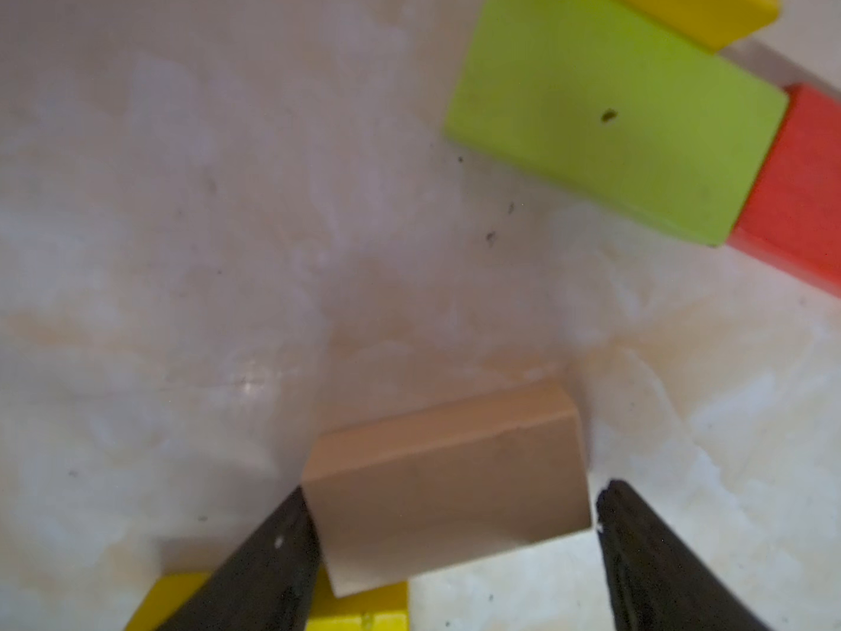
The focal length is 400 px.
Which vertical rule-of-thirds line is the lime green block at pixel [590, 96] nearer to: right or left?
right
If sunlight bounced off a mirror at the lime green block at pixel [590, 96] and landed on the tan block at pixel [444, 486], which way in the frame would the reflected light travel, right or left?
left
